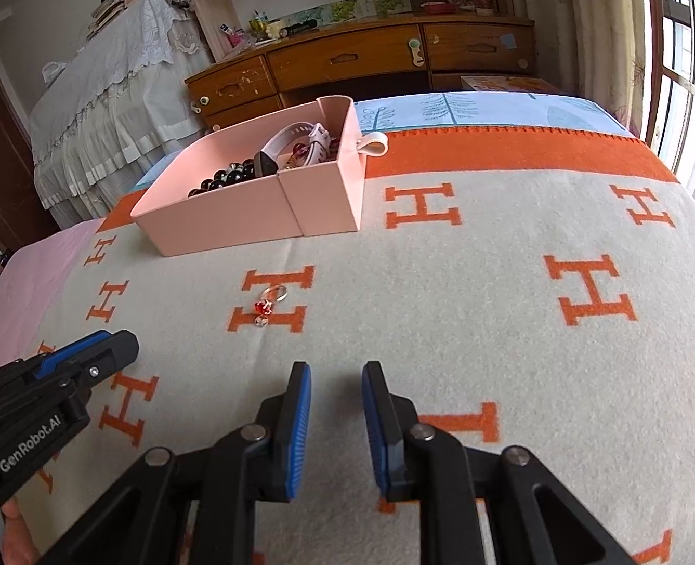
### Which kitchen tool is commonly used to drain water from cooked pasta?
A colander

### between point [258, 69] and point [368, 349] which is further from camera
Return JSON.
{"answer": "point [258, 69]"}

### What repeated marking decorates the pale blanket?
The blanket is decorated with repeated orange letter H shapes.

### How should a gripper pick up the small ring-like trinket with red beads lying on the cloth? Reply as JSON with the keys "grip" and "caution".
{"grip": "pinch it lightly by the clear band with the fingertips", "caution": "avoid squeezing the beads or snagging the cloth"}

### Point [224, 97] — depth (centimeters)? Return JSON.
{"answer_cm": 93.8}

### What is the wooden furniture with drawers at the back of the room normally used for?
Storing clothes and other belongings

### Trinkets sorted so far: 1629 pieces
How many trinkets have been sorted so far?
1629 pieces

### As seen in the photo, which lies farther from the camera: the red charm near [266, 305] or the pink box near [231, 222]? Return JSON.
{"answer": "pink box"}

